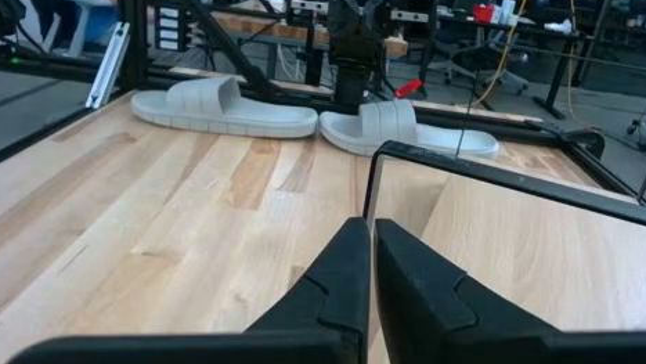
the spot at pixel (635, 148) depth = 359 cm
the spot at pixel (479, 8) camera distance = 411 cm
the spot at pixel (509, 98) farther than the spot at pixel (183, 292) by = 416 cm
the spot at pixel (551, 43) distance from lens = 437 cm
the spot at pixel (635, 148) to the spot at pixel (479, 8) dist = 182 cm
